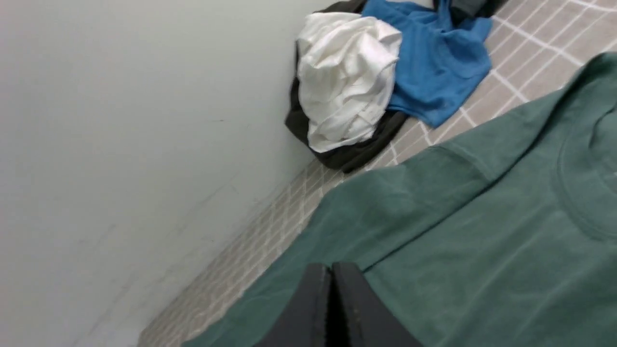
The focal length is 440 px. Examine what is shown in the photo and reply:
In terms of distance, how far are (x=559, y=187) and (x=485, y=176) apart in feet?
0.239

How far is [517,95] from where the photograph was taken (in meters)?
0.423

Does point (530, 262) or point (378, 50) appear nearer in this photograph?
point (530, 262)

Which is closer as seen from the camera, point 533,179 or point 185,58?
point 533,179

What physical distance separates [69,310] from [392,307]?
0.969m

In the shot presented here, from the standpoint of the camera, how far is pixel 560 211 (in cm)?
30.0

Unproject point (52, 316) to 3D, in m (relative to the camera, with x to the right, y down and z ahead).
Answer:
(-0.646, 0.331, 1.070)

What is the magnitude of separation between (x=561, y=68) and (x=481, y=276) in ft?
0.687

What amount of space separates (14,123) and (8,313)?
0.542 meters

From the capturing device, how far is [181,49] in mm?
716

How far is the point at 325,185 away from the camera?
2.262ft

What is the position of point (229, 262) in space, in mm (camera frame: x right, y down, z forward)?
(-174, 160, 864)

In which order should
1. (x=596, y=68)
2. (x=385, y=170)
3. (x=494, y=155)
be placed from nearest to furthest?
(x=596, y=68) → (x=494, y=155) → (x=385, y=170)

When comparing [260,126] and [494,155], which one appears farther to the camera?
[260,126]

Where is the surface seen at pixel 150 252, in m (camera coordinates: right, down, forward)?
(-0.368, 0.156, 0.964)

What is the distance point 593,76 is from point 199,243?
80.0 centimetres

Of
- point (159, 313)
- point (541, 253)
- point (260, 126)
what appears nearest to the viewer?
point (541, 253)

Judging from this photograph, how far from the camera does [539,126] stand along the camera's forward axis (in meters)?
0.359

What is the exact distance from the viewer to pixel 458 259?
1.163 ft

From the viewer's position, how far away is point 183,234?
3.076ft

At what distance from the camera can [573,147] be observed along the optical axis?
0.324 meters

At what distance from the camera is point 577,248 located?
0.273 metres

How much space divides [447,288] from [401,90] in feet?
1.027
